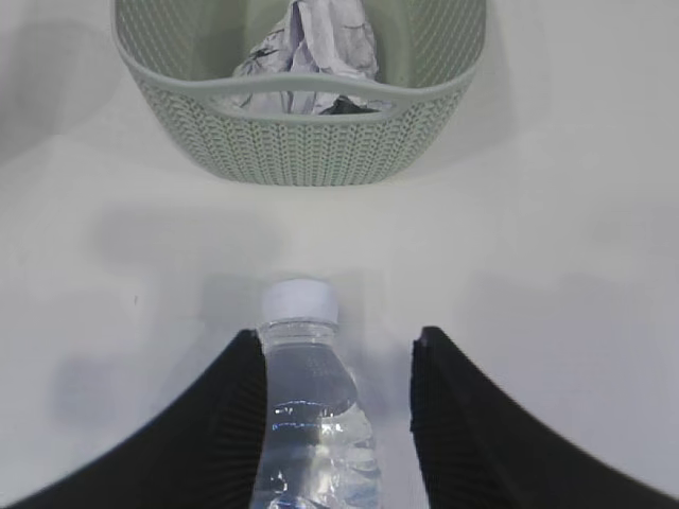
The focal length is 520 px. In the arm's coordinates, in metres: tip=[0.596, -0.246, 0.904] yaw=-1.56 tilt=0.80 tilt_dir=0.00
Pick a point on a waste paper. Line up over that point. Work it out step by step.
Waste paper: at (319, 44)
Going straight down, the gripper lands at: (329, 379)
Offset right in the image ≈ -0.003 m
Offset up in the image ≈ 0.155 m
Image right, in the arm's axes = (cos(yaw), sin(yaw)) = (cos(-1.56), sin(-1.56)) = (0.011, -1.000)
Image up, in the arm's axes = (-sin(yaw), cos(yaw)) = (1.000, 0.011)
Move = offset right × image right + offset up × image up = -0.003 × (0.011, -1.000) + 0.155 × (1.000, 0.011) = (0.155, 0.005) m
Target = tip + move = (0.596, -0.246) + (0.155, 0.005) = (0.751, -0.241) m
Distance to move = √(0.155² + 0.005²) = 0.155 m
Lined up before the move (within 0.02 m)? 0.155 ≥ 0.02, so no
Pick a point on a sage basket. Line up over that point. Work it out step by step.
Sage basket: at (302, 148)
Going straight down, the gripper lands at: (329, 379)
Offset right in the image ≈ -0.011 m
Offset up in the image ≈ 0.095 m
Image right, in the arm's axes = (cos(yaw), sin(yaw)) = (cos(-1.56), sin(-1.56)) = (0.011, -1.000)
Image up, in the arm's axes = (-sin(yaw), cos(yaw)) = (1.000, 0.011)
Move = offset right × image right + offset up × image up = -0.011 × (0.011, -1.000) + 0.095 × (1.000, 0.011) = (0.095, 0.012) m
Target = tip + move = (0.596, -0.246) + (0.095, 0.012) = (0.691, -0.234) m
Distance to move = √(0.095² + 0.012²) = 0.096 m
Lined up before the move (within 0.02 m)? 0.096 ≥ 0.02, so no
